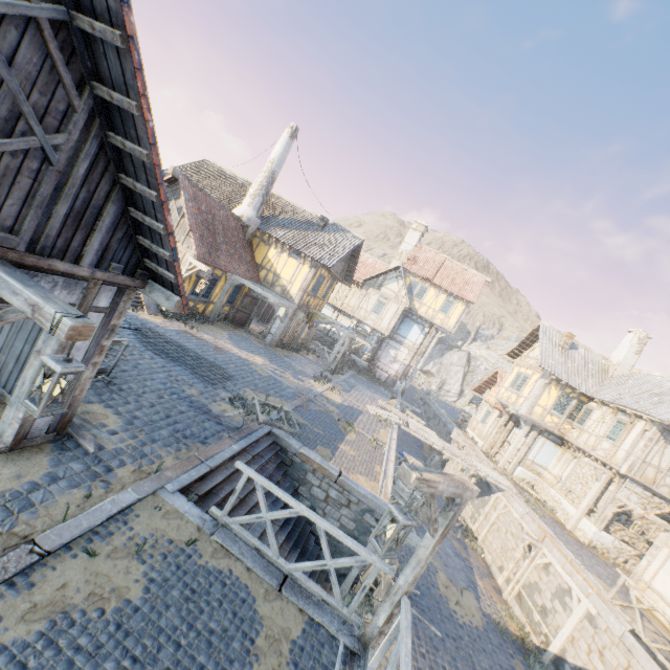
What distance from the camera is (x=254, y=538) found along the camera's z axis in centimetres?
561

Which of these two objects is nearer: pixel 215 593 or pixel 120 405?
pixel 215 593

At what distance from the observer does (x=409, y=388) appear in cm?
4297

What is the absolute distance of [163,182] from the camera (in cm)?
383

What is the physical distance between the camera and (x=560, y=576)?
13141 millimetres

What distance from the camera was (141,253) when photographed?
4867 millimetres

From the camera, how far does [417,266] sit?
1172 inches

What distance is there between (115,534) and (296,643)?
9.55 feet

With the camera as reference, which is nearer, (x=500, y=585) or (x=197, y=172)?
(x=500, y=585)

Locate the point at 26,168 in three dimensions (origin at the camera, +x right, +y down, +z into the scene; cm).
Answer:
(-297, -161, 323)

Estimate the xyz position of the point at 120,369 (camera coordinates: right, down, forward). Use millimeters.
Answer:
(-5622, 893, 8797)

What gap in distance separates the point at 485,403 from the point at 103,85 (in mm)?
31907

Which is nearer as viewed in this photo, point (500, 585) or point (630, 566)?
point (500, 585)

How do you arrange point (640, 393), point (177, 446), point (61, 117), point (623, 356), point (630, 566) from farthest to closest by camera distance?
point (623, 356), point (640, 393), point (630, 566), point (177, 446), point (61, 117)

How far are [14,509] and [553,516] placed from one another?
74.9 ft

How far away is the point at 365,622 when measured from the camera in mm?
9695

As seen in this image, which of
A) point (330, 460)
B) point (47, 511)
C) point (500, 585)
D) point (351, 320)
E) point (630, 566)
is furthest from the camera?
point (351, 320)

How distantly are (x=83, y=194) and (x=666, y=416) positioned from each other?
22461 millimetres

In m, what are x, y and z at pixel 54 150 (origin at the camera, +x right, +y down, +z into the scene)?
(-2.80, -1.85, 3.35)

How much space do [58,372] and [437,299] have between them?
28682mm

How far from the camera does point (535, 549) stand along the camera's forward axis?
47.5 ft

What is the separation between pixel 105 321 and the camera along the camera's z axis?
5270mm

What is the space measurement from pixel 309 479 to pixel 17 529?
6970 mm
